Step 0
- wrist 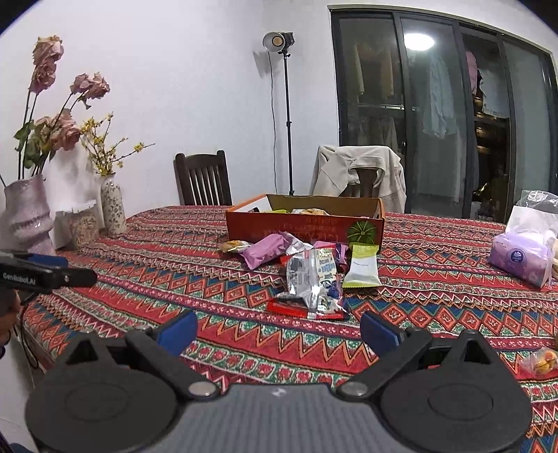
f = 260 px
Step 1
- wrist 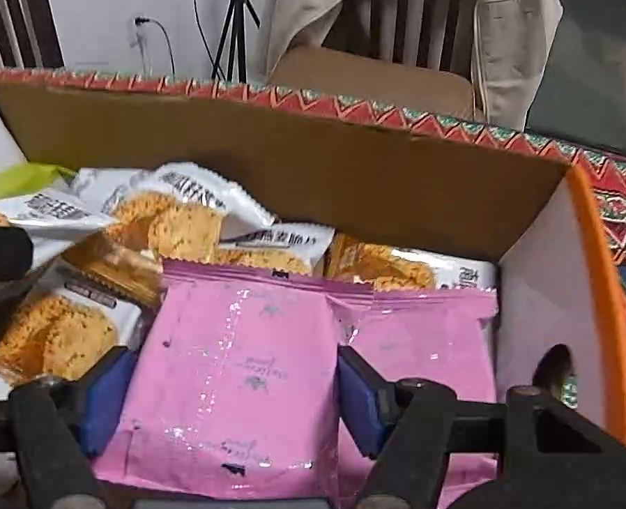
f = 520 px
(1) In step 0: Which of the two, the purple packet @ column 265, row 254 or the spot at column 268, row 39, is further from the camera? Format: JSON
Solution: {"estimate": "spot at column 268, row 39"}
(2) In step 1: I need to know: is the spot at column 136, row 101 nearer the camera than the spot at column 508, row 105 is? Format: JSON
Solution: {"estimate": true}
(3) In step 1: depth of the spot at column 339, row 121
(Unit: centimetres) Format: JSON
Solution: {"estimate_cm": 22.0}
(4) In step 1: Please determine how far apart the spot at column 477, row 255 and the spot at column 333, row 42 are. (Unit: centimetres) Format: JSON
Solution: {"estimate_cm": 85.1}
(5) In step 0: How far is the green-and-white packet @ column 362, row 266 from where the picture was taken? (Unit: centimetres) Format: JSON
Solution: {"estimate_cm": 38.1}
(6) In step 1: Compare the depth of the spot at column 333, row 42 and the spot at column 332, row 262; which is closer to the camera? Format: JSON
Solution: {"estimate": "spot at column 332, row 262"}
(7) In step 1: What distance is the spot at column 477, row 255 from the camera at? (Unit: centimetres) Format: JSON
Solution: {"estimate_cm": 24.5}
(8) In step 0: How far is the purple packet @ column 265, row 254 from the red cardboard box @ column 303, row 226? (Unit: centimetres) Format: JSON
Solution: {"estimate_cm": 10.9}
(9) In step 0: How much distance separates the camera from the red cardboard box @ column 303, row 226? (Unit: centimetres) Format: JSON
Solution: {"estimate_cm": 50.0}
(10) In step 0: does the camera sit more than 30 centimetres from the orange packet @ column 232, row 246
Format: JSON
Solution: {"estimate": true}
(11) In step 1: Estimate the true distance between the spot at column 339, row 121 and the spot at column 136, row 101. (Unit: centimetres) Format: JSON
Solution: {"estimate_cm": 10.2}
